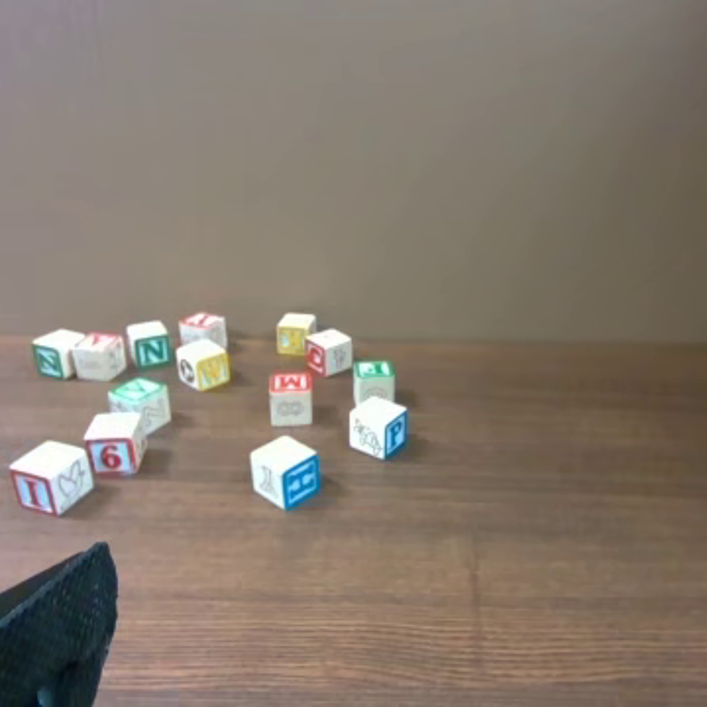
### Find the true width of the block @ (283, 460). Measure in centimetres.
approximately 4.6 cm

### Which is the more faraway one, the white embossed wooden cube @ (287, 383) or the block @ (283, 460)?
the white embossed wooden cube

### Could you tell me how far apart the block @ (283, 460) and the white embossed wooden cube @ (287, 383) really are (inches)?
approximately 4.0 in

